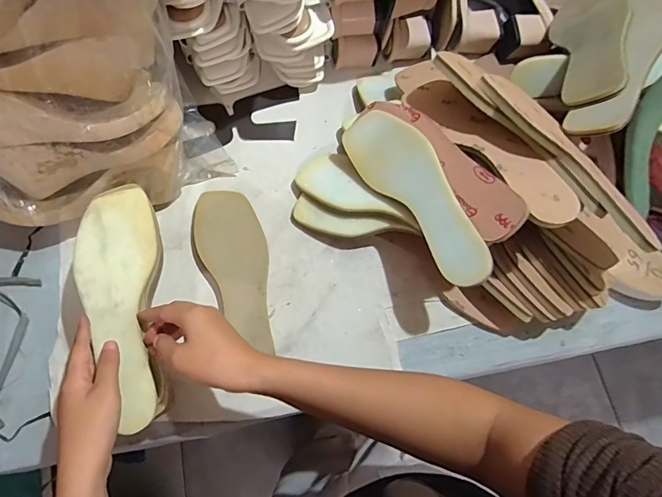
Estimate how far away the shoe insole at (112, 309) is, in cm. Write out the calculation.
Opposite edges: (115, 187), (123, 435)
True size ≈ 25.4 cm
Apparent size = √((123 - 115)² + (435 - 187)²) = 248 px
Focal length ≈ 430 px
Distance = focal length · true size / apparent size = 430 · 25.4 / 248 = 44.0 cm
